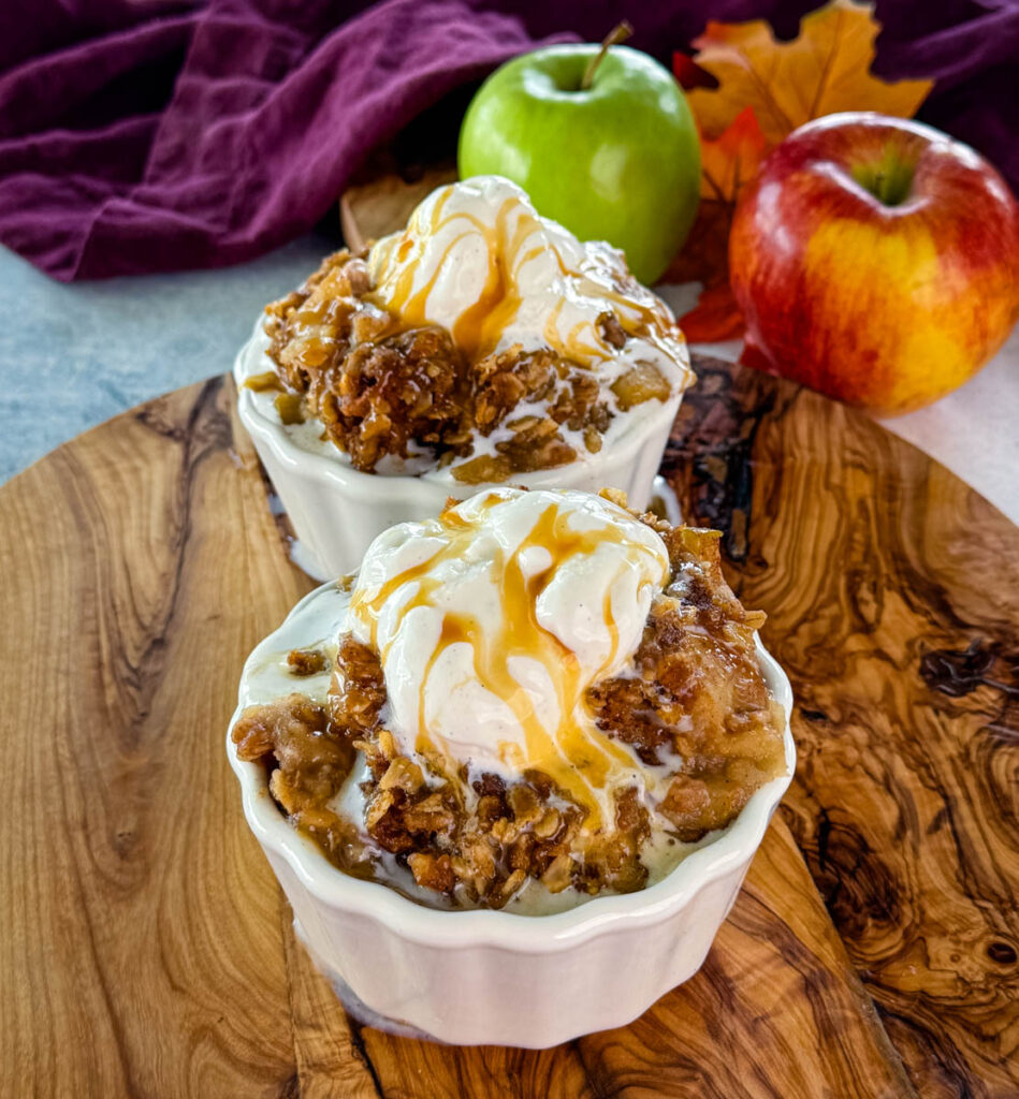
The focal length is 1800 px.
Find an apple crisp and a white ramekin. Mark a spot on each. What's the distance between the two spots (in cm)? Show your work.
Apple crisp: at (530, 817), depth ≈ 30.5 cm
White ramekin: at (508, 946), depth ≈ 29.9 cm
Gap in the image plane ≈ 2.1 cm
Depth gap = 30.5 - 29.9 = 0.6 cm
Total distance = sqrt(gap in the image plane^2 + depth gap^2) = sqrt(2.1^2 + 0.6^2) = 2.2 cm
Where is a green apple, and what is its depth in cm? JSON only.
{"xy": [593, 147], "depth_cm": 50.5}
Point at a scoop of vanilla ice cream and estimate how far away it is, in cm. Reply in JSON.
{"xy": [509, 631], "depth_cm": 31.0}
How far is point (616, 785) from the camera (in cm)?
31.3
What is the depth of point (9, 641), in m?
0.423
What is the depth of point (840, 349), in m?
0.493
